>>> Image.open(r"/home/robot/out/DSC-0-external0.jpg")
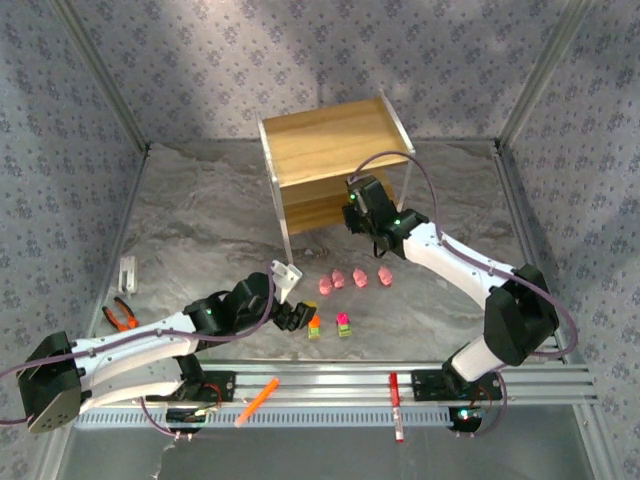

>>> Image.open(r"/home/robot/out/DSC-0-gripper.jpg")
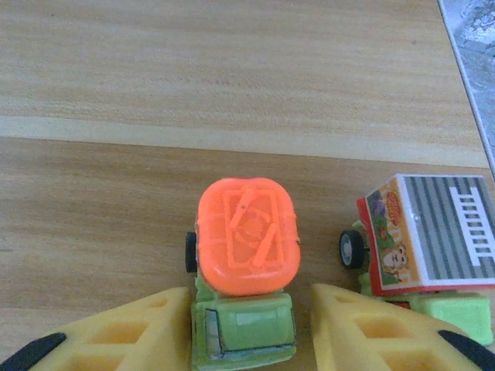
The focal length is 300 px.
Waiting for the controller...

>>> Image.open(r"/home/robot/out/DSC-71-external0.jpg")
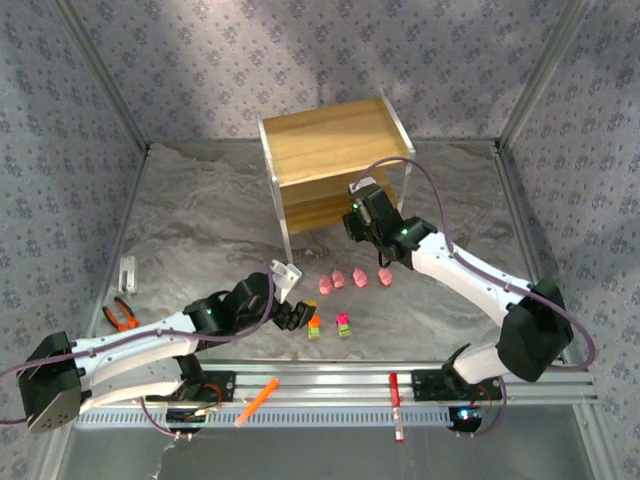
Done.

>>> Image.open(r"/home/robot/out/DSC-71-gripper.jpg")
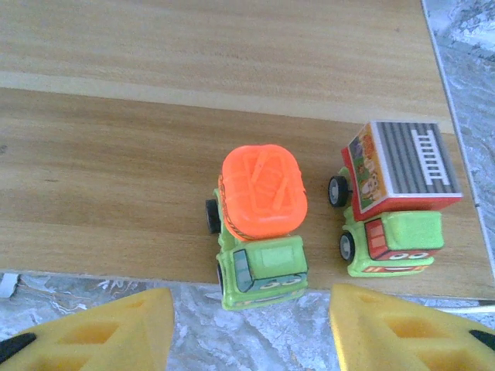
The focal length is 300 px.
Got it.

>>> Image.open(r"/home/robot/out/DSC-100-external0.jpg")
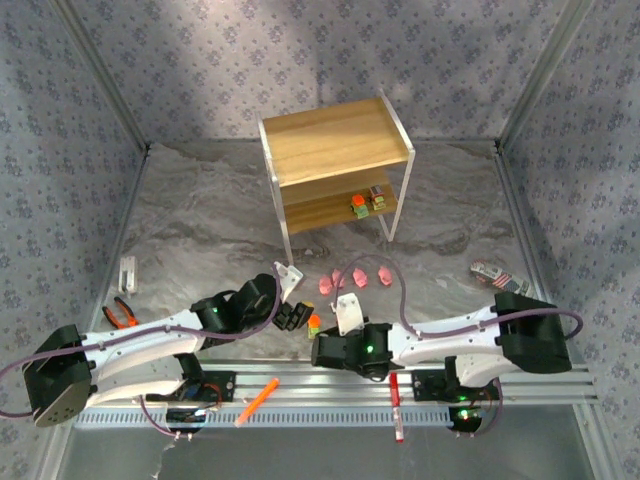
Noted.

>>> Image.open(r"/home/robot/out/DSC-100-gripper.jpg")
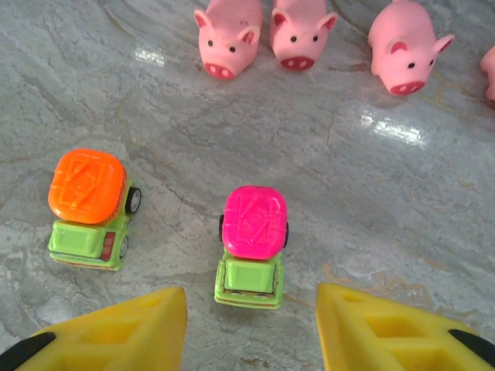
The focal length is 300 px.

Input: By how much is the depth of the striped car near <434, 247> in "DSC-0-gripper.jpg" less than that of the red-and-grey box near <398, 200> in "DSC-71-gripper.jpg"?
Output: 0.8 inches
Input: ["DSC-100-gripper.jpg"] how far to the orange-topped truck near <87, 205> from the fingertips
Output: 2.8 inches
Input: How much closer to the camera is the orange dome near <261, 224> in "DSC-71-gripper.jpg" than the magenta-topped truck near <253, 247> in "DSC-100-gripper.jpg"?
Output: 1.1 inches
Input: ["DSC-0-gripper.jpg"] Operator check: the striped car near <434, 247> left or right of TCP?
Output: right
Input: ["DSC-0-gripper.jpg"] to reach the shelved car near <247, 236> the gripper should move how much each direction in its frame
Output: left 0.0 inches; up 1.2 inches; back 0.4 inches
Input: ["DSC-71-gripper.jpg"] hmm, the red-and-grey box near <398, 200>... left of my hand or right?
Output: right
